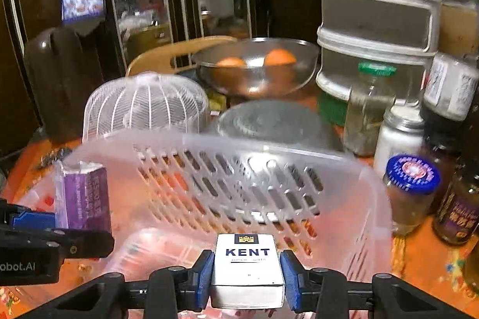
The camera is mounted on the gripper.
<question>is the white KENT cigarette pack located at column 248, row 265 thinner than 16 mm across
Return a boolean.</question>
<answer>false</answer>
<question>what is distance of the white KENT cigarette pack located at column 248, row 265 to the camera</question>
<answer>123 mm</answer>
